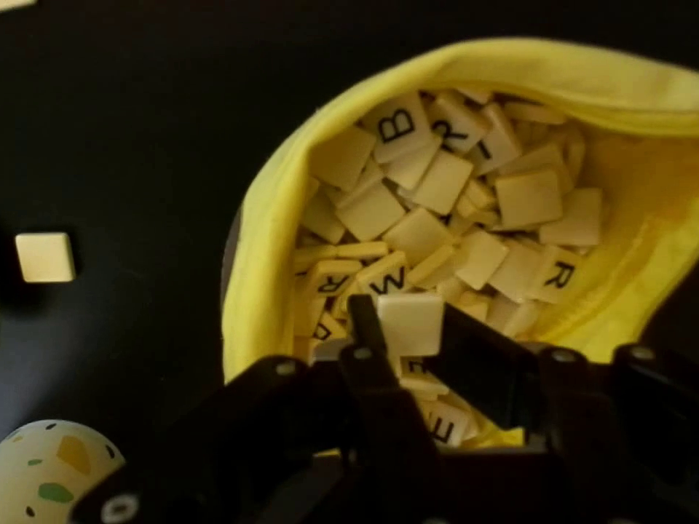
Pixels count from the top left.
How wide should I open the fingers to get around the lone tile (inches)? 0.8 inches
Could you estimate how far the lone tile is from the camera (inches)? 7.9 inches
